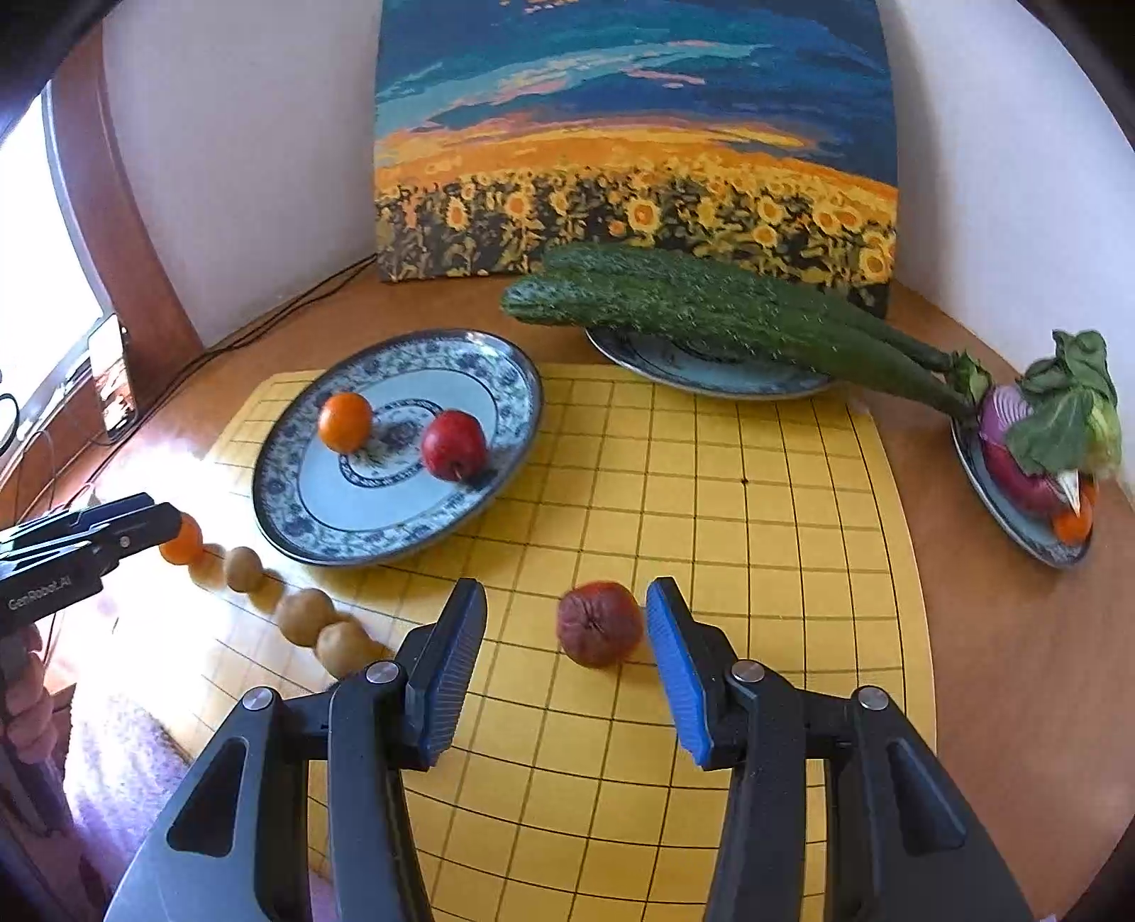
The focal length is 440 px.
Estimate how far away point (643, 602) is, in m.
0.16
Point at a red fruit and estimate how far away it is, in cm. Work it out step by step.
Pixel: (455, 452)
Opposite edges: (454, 410), (454, 481)
Size in pixels = 481 - 410 = 71 px
True size ~ 3.2 cm
Depth = focal length * true size / size in pixels = 440 * 3.2 / 71 = 19.8 cm
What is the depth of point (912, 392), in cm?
17.3
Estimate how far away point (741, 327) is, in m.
0.20
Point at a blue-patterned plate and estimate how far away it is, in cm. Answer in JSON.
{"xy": [325, 507], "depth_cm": 20.0}
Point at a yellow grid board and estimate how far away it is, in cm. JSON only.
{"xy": [565, 805], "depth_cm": 11.5}
